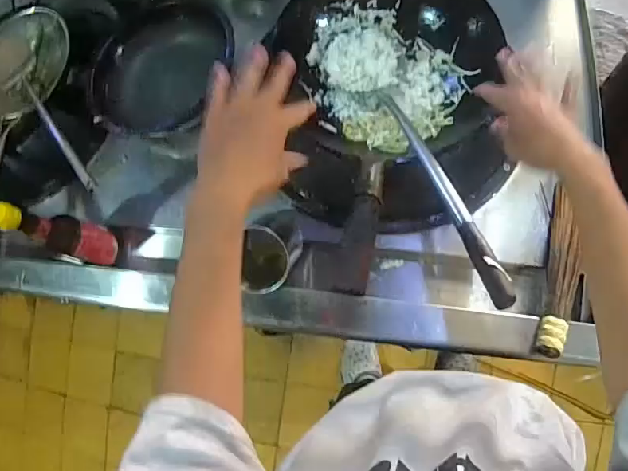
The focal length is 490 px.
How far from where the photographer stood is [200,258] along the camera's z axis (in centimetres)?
38.4

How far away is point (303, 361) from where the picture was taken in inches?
54.23

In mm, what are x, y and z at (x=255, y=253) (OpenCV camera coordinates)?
(-90, 27, 752)

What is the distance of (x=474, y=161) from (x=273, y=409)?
39.73 inches

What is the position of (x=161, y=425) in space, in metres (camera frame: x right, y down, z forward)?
(-0.113, 0.138, 0.329)

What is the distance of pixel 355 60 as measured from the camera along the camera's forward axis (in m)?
0.749

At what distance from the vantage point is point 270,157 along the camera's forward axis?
16.19 inches

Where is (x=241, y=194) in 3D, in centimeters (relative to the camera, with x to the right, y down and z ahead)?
(-5.8, -3.3, 38.8)

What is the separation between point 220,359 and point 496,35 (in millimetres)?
601

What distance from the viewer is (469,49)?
69.2cm

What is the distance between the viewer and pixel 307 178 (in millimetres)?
745

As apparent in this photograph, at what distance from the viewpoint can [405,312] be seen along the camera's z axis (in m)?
0.692

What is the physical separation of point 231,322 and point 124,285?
0.511 meters

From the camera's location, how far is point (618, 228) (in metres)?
0.345

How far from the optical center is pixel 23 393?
1.476 m
